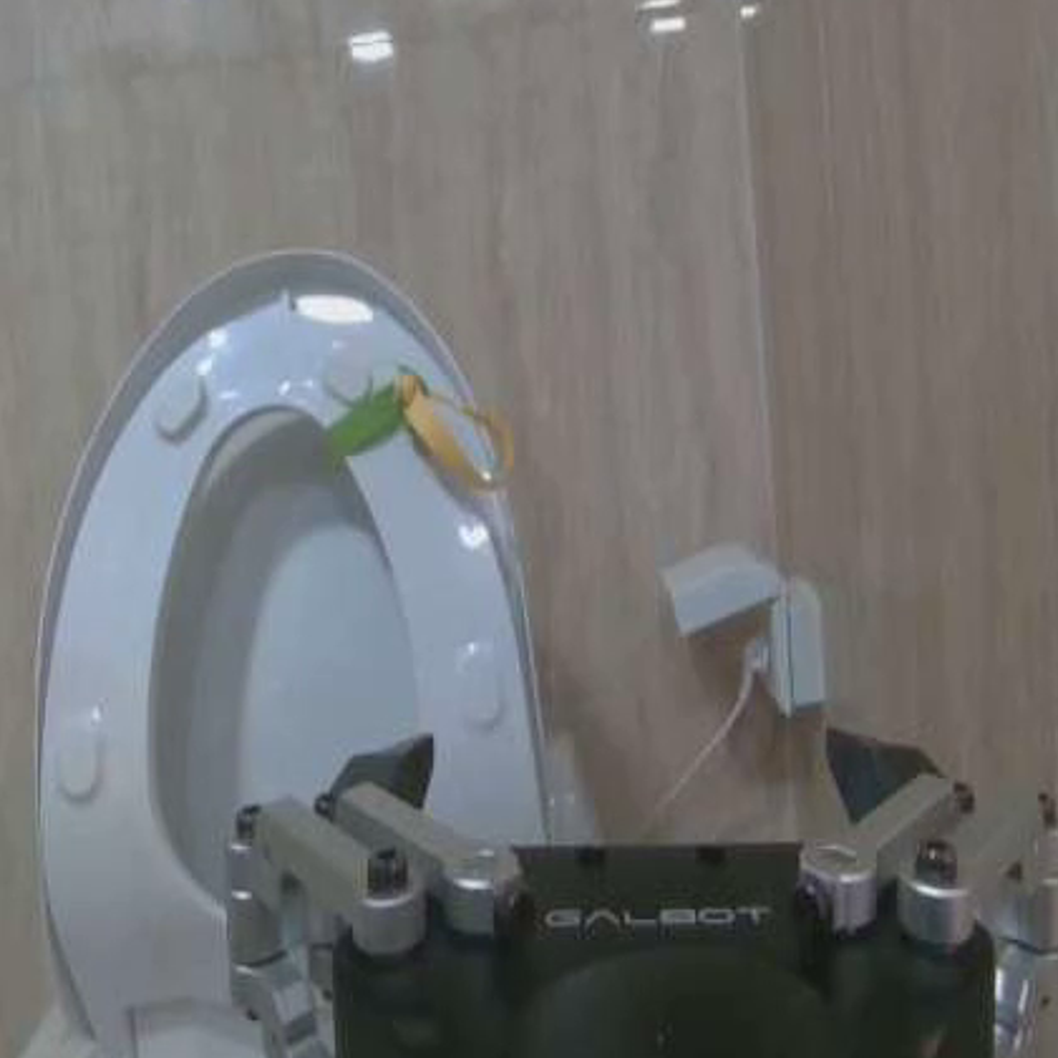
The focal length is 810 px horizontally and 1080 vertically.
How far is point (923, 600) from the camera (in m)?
0.618
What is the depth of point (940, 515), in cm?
58.2
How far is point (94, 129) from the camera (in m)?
0.902
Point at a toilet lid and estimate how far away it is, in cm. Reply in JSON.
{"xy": [273, 610], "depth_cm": 69.9}
